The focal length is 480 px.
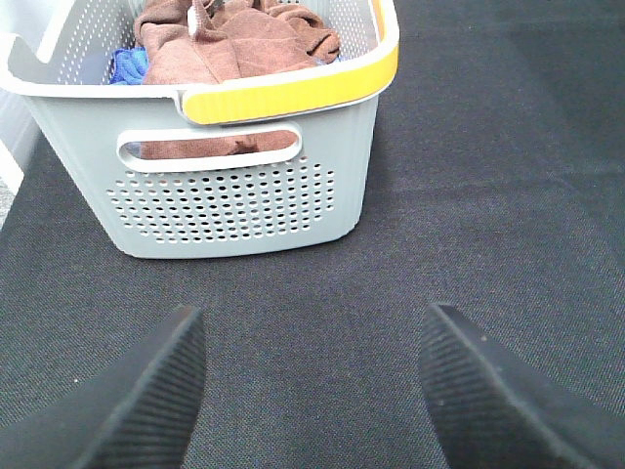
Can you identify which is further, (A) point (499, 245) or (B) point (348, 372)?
(A) point (499, 245)

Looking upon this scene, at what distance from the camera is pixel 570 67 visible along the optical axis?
605 mm

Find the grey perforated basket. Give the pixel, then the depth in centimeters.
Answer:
(245, 195), 36.8 centimeters

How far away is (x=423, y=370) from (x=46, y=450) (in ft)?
0.276

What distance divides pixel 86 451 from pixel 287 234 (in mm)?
354

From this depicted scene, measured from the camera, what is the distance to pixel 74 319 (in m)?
0.398

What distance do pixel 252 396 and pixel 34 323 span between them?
193 mm

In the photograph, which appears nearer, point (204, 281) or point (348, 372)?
point (348, 372)

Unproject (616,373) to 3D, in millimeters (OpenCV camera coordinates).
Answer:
(225, 118, 357)

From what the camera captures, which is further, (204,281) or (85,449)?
(204,281)

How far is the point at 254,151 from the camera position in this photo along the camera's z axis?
0.362m

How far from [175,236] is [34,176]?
0.215 metres

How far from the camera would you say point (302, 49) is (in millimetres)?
534

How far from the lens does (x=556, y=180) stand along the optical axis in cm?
48.4

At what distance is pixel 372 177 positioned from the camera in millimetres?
495

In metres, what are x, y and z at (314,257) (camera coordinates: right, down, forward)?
(0.004, 0.040, 0.432)

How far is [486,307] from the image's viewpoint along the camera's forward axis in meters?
0.395

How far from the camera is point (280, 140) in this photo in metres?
0.355
